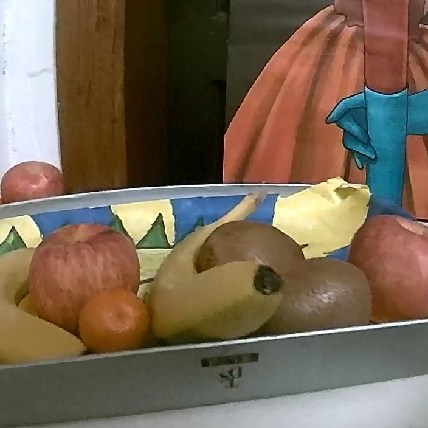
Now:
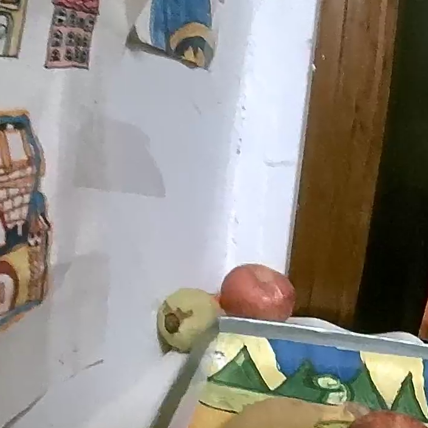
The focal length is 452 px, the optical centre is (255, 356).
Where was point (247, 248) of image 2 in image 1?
[26, 152]
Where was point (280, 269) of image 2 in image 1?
[51, 161]
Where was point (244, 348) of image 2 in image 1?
[12, 229]
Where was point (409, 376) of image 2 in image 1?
[159, 216]
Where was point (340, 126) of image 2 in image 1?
[85, 26]
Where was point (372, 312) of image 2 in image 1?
hidden
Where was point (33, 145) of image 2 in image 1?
out of view
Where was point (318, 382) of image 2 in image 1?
hidden
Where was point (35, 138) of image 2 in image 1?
out of view
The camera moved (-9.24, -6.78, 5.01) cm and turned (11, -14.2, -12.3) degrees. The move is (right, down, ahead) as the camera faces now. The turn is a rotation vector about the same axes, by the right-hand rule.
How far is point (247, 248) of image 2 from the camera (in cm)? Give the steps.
Same point in image 1: (26, 152)
Lens distortion: too large to triangulate
Depth ~ 47.0 cm
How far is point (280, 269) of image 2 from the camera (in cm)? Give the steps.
Same point in image 1: (51, 161)
Lens distortion: too large to triangulate
Depth ~ 47.2 cm
